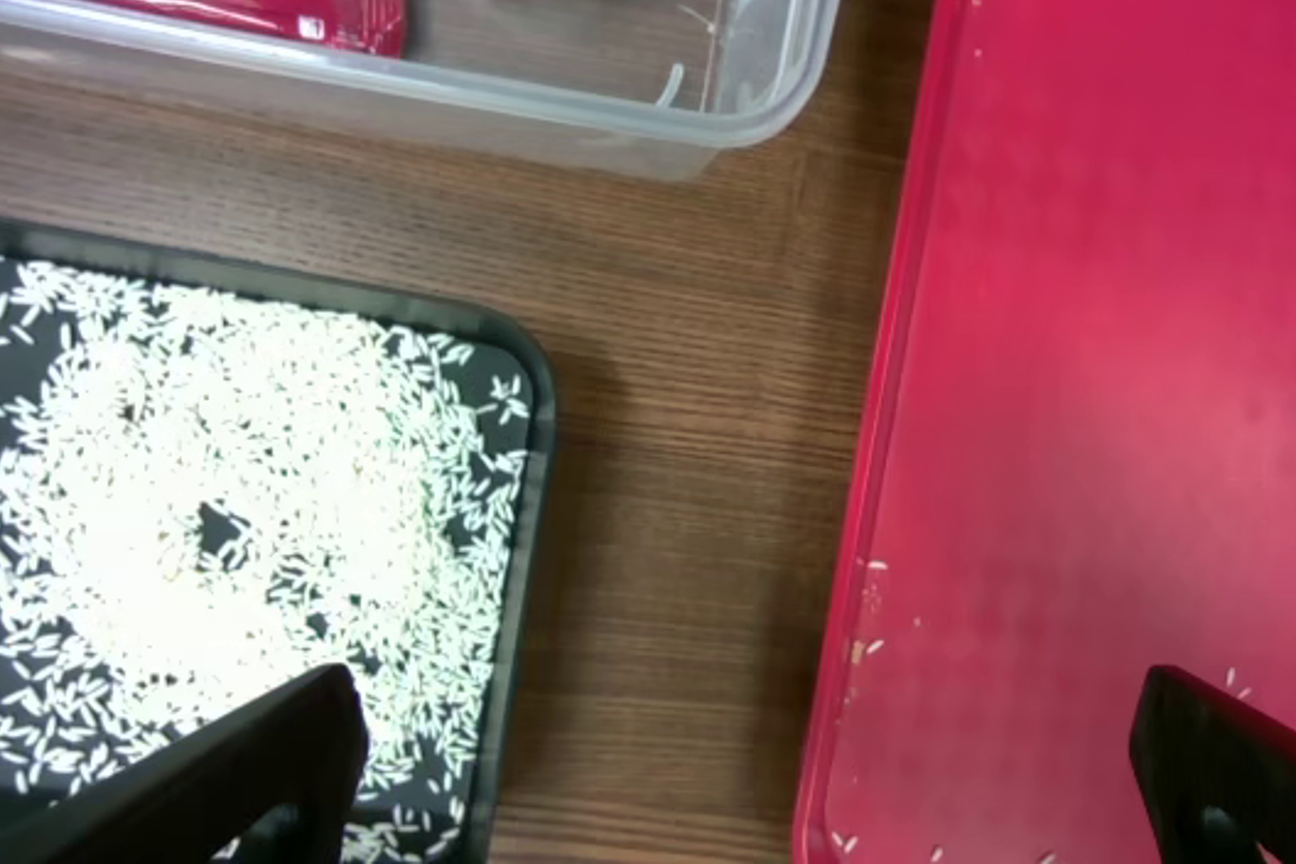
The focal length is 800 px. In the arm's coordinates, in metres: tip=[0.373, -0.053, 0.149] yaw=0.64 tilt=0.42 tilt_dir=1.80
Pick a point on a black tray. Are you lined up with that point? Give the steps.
Black tray: pixel (13, 239)
Spot straight below the gripper: (662, 495)
Offset right in the picture ≈ -0.173 m
Offset up in the picture ≈ 0.072 m
Picture right, in the arm's axes = (cos(yaw), sin(yaw)) = (cos(0.64), sin(0.64)) = (0.802, 0.597)
Picture up, in the arm's axes = (-sin(yaw), cos(yaw)) = (-0.597, 0.802)
Move = offset right × picture right + offset up × picture up = -0.173 × (0.802, 0.597) + 0.072 × (-0.597, 0.802) = (-0.182, -0.046) m
Goal = tip + move = (0.373, -0.053) + (-0.182, -0.046) = (0.191, -0.099) m
Distance to move = √((-0.182)² + (-0.046)²) = 0.188 m
Lined up (within 0.02 m)? 0.188 ≥ 0.02, so no
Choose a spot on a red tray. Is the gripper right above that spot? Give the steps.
Red tray: pixel (1199, 450)
Spot straight below the gripper: (662, 495)
Offset right in the picture ≈ 0.192 m
Offset up in the picture ≈ 0.013 m
Picture right, in the arm's axes = (cos(yaw), sin(yaw)) = (cos(0.64), sin(0.64)) = (0.802, 0.597)
Picture up, in the arm's axes = (-sin(yaw), cos(yaw)) = (-0.597, 0.802)
Move = offset right × picture right + offset up × picture up = 0.192 × (0.802, 0.597) + 0.013 × (-0.597, 0.802) = (0.146, 0.125) m
Goal = tip + move = (0.373, -0.053) + (0.146, 0.125) = (0.519, 0.072) m
Distance to move = √(0.146² + 0.125²) = 0.192 m
Lined up (within 0.02 m)? 0.192 ≥ 0.02, so no
